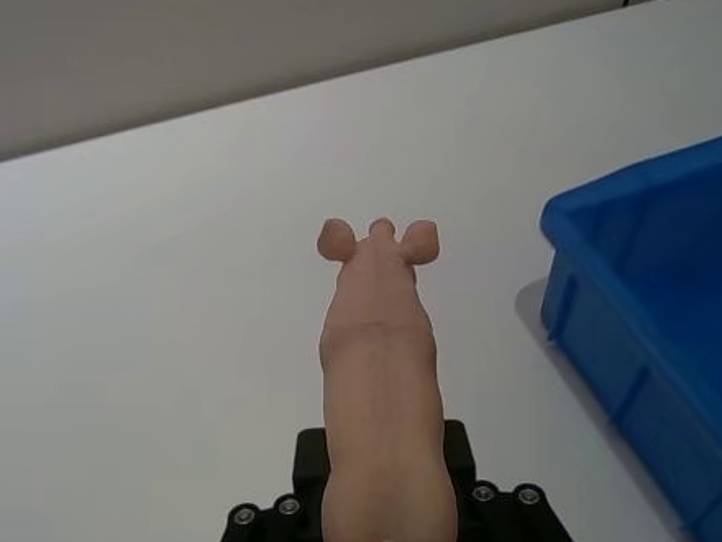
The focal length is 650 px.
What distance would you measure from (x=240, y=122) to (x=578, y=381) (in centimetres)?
25.9

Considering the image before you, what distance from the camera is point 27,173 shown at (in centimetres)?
38.8

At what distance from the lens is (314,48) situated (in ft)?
1.433

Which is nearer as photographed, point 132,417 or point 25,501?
point 25,501

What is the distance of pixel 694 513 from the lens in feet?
0.777

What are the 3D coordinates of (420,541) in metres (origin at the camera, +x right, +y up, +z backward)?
(0.013, -0.057, -0.141)

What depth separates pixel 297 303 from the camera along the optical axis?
320 millimetres

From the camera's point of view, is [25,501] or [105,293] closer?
[25,501]

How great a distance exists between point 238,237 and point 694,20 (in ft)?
1.273

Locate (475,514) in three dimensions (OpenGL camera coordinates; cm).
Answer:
(2.6, -5.6, -15.1)

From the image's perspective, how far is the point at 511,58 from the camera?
45.3cm

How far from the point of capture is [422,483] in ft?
0.476

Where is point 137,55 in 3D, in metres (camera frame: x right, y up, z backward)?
(-0.140, 0.135, -0.395)

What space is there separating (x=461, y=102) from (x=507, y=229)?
0.376 feet

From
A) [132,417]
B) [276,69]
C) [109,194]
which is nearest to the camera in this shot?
[132,417]

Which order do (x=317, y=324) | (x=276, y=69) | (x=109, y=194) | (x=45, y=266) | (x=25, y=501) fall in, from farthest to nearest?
(x=276, y=69) → (x=109, y=194) → (x=45, y=266) → (x=317, y=324) → (x=25, y=501)

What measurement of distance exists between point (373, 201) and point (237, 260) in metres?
0.083

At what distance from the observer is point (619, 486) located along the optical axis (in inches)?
10.16

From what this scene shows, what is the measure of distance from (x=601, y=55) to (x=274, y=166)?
252 mm

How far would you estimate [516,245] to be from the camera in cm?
34.1

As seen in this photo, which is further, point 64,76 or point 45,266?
point 64,76

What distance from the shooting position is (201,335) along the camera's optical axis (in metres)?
0.310

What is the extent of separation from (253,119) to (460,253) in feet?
0.557
